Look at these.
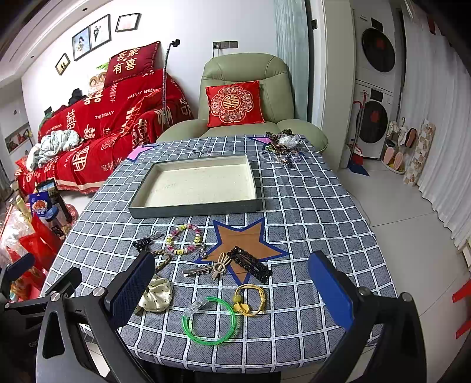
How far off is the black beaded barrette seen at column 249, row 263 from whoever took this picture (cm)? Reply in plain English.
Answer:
The distance between the lens and the black beaded barrette seen at column 249, row 263 is 28.8 centimetres.
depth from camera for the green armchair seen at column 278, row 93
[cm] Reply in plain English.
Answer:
Judging by eye, the green armchair seen at column 278, row 93 is 121.6 centimetres from the camera.
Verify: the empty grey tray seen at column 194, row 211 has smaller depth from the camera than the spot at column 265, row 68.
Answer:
yes
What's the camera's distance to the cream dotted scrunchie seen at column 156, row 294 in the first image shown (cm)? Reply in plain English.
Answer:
In camera coordinates, the cream dotted scrunchie seen at column 156, row 294 in the first image shown has a depth of 24.1 centimetres.
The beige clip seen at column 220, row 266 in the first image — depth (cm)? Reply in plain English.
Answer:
Measured from the camera, the beige clip seen at column 220, row 266 in the first image is 28.7 centimetres away.
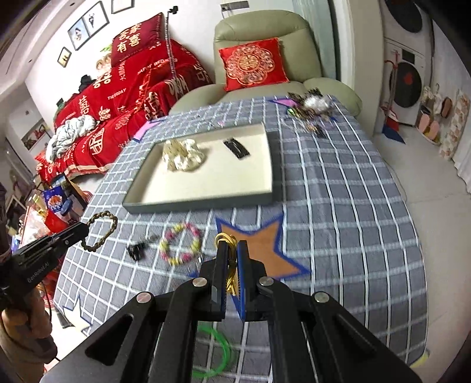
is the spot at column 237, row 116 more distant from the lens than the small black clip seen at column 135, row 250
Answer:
yes
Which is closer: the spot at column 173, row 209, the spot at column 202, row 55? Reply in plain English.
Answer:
Of the spot at column 202, row 55 and the spot at column 173, row 209, the one nearer the lens is the spot at column 173, row 209.
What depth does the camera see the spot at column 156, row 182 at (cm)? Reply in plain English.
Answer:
The z-distance from the camera to the spot at column 156, row 182 is 38.3 centimetres.
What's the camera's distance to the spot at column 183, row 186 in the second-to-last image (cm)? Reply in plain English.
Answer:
The distance between the lens and the spot at column 183, row 186 in the second-to-last image is 46.9 centimetres.
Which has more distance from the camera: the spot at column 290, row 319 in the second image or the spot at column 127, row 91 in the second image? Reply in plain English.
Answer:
Of the spot at column 127, row 91 in the second image and the spot at column 290, row 319 in the second image, the more distant from the viewpoint is the spot at column 127, row 91 in the second image.
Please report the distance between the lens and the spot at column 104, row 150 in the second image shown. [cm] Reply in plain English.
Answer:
The depth of the spot at column 104, row 150 in the second image shown is 126.4 centimetres.
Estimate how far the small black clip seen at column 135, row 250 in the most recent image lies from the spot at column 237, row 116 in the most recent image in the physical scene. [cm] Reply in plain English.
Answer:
The distance separating the spot at column 237, row 116 in the most recent image and the small black clip seen at column 135, row 250 in the most recent image is roughly 44.6 centimetres.
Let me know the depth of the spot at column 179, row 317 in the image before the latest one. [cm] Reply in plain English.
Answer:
The spot at column 179, row 317 in the image before the latest one appears at a camera distance of 22.4 centimetres.
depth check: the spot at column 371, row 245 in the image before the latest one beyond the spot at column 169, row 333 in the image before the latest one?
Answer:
yes
